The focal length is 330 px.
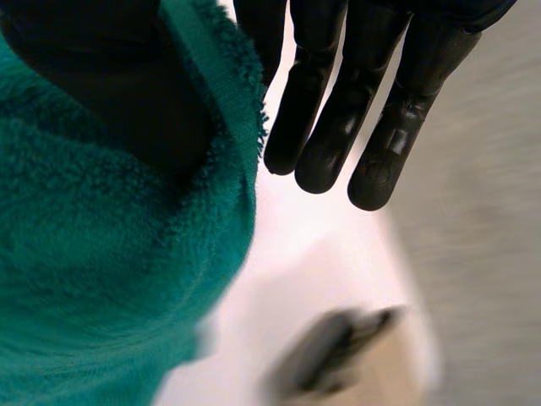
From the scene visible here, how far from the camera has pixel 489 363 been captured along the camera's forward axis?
0.587 m

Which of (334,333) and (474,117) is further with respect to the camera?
(474,117)

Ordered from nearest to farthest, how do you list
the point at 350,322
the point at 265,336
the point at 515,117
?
1. the point at 265,336
2. the point at 350,322
3. the point at 515,117

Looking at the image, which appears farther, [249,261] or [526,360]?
[526,360]

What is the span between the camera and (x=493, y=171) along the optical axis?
1.733ft

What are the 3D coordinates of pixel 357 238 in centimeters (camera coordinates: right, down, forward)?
(12.1, 5.2, 44.7)

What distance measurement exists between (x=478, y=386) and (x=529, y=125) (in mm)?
469

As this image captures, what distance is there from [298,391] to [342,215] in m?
0.218

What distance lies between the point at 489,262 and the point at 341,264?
32.5cm

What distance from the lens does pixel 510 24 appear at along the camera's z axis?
48.0 centimetres

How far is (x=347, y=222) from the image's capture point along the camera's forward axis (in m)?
0.440

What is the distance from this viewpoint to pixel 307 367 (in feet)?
1.053

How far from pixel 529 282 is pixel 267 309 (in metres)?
0.472

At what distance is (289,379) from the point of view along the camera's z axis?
303mm

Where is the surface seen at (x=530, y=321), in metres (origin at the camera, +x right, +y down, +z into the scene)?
(0.426, 0.197, 0.534)

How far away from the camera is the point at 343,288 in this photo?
15.50 inches

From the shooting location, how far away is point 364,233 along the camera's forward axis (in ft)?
1.522

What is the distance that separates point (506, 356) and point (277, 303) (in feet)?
1.647

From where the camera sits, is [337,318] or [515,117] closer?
[337,318]

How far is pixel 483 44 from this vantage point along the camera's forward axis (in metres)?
0.505

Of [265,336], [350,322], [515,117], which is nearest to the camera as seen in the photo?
[265,336]

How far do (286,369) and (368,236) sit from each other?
23.3 cm

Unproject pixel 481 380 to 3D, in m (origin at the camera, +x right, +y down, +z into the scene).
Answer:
(0.390, 0.328, 0.601)
